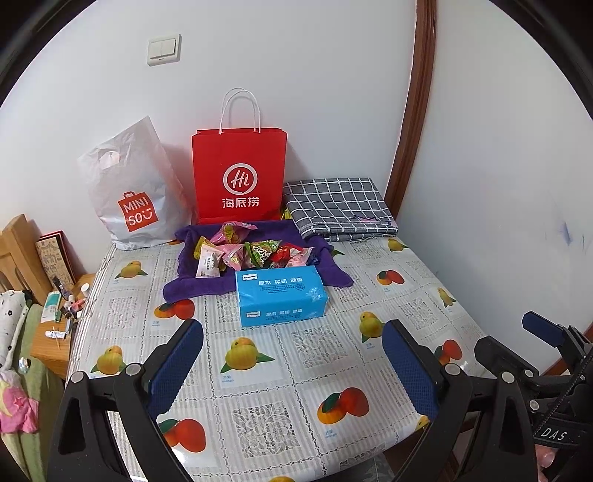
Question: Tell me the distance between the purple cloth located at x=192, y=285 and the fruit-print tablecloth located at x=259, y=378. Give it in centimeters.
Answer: About 21.8 cm.

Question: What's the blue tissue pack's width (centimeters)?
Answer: Something like 10.2 cm.

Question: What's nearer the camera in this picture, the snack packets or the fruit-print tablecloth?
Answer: the fruit-print tablecloth

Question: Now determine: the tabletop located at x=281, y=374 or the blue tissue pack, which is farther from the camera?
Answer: The blue tissue pack is deeper.

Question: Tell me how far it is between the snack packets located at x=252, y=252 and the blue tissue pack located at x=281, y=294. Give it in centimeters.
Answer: I get 12.0 cm.

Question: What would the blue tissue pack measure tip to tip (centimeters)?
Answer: It measures roughly 15.2 cm.

